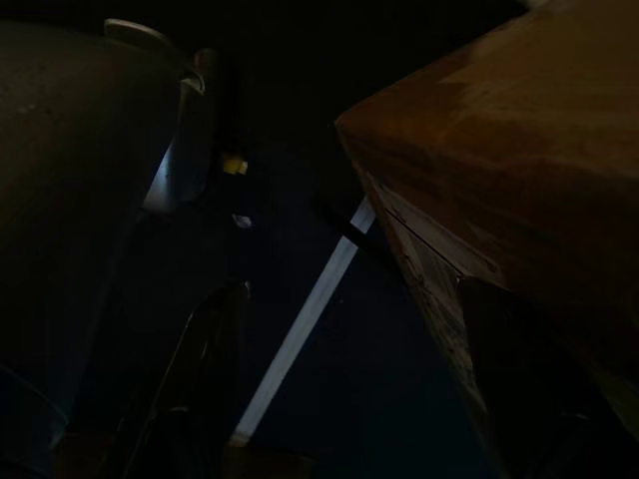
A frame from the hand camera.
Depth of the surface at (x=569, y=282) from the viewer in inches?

3.3in

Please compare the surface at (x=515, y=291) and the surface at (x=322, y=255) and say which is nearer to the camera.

the surface at (x=515, y=291)

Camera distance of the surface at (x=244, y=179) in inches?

26.7in

